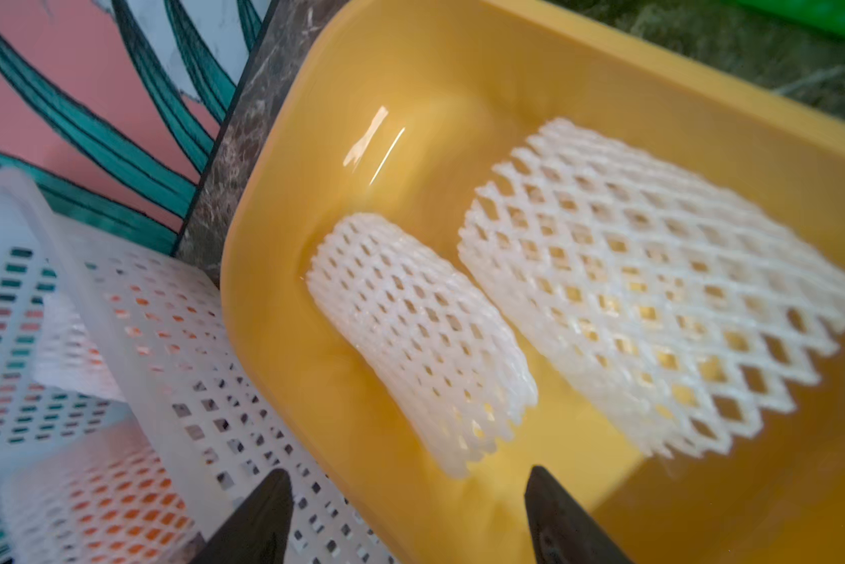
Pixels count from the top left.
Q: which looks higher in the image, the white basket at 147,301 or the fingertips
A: the white basket at 147,301
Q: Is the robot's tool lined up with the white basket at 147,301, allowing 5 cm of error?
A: no
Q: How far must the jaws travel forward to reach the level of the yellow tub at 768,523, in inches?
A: approximately 0.5 in
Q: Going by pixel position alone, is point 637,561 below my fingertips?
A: yes
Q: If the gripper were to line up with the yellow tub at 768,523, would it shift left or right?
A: right
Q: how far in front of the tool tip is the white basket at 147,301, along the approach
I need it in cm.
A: approximately 8.8 cm
